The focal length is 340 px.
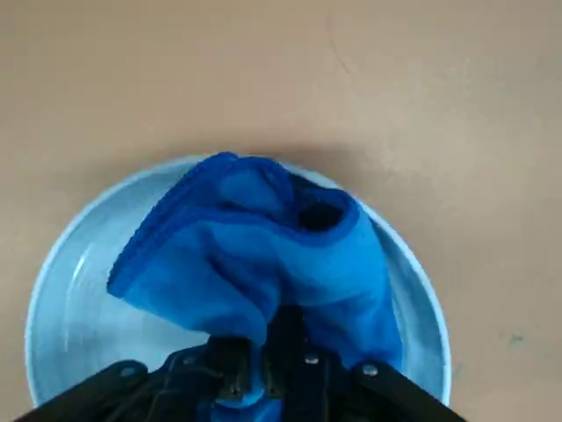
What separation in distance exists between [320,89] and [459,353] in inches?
5.88

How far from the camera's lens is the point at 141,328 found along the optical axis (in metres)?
0.176

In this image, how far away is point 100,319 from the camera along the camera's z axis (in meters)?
0.176

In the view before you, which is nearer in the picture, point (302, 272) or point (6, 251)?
point (302, 272)

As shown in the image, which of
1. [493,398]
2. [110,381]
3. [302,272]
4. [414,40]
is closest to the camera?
[110,381]

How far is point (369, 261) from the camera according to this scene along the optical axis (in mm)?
131

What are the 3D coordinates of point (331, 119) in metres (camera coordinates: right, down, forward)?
(0.023, -0.045, 0.160)

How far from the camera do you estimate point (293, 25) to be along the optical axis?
15.5 cm

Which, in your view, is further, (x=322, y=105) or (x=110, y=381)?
(x=322, y=105)

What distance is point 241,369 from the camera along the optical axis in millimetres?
111

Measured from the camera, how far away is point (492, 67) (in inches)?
5.98

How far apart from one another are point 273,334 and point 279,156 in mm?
84

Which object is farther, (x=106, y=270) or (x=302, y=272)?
(x=106, y=270)

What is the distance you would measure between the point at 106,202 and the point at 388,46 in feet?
0.475

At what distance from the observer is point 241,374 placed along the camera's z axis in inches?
4.37

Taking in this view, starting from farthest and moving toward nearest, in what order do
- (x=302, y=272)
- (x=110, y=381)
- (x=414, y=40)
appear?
(x=414, y=40)
(x=302, y=272)
(x=110, y=381)

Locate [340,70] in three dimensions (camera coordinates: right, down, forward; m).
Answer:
(0.026, -0.067, 0.157)

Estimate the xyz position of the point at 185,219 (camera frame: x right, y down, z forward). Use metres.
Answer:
(-0.036, 0.002, 0.126)

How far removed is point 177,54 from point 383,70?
97 millimetres

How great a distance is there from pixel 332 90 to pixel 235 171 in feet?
0.202

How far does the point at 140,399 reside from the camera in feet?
0.290

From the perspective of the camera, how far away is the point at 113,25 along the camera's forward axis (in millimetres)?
161

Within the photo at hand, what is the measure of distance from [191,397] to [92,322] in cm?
12.1
